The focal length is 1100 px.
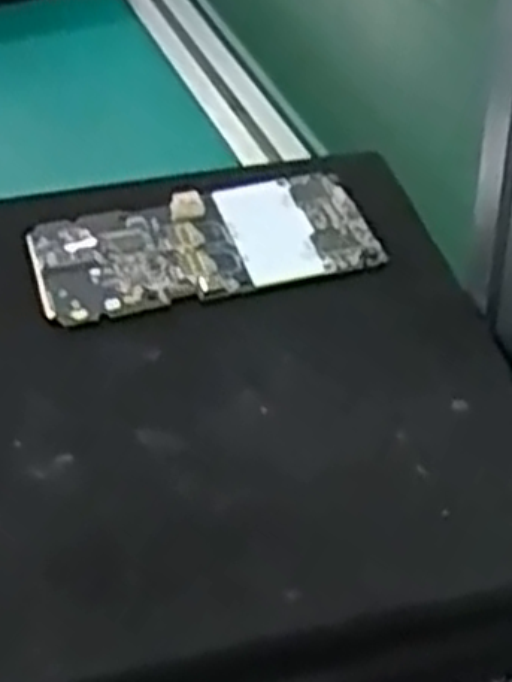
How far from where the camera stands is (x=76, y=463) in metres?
0.364

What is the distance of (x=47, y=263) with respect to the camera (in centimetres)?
43.2

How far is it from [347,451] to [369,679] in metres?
0.075

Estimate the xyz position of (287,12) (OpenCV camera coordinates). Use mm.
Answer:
(35, -353, 1252)

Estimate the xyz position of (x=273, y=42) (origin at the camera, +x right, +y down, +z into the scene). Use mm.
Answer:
(21, -325, 1263)

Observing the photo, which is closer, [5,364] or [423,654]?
[423,654]

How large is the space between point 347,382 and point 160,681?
130 millimetres

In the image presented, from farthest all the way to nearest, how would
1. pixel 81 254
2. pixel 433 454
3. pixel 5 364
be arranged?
pixel 81 254, pixel 5 364, pixel 433 454

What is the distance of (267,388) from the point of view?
0.387 metres

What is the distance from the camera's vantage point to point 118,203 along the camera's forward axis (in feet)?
1.549

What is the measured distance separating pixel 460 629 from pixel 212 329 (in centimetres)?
14.9

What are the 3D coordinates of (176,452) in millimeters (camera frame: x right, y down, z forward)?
(-26, 38, 366)

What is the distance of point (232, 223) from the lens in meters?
0.451

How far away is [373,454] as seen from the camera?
36.0 centimetres

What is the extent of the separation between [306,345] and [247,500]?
0.076m

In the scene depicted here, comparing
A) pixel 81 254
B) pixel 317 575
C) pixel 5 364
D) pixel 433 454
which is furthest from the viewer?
pixel 81 254

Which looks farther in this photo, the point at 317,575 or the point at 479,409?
the point at 479,409

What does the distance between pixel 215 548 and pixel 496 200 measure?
0.154 m

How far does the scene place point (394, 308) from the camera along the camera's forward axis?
414 millimetres

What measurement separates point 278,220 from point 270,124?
27.7 centimetres

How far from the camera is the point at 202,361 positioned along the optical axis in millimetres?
400

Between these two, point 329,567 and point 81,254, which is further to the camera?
point 81,254

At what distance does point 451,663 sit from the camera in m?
0.342
